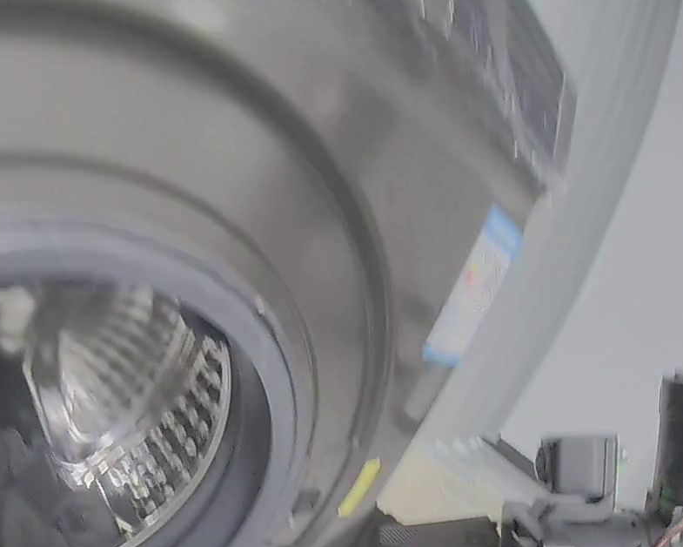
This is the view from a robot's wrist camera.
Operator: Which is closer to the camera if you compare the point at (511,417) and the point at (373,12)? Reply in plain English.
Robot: The point at (373,12) is closest.
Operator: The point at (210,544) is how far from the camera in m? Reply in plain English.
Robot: Close to 0.287 m.
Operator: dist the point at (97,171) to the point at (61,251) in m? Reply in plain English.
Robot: Estimated: 0.032 m.
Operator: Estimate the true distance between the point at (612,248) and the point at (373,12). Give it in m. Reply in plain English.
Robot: Straight line: 2.499 m.
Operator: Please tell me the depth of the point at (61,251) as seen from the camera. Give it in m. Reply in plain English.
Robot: About 0.142 m.
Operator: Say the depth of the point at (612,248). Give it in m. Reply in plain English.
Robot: About 2.283 m.
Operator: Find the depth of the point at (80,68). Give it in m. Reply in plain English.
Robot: 0.133 m or so.
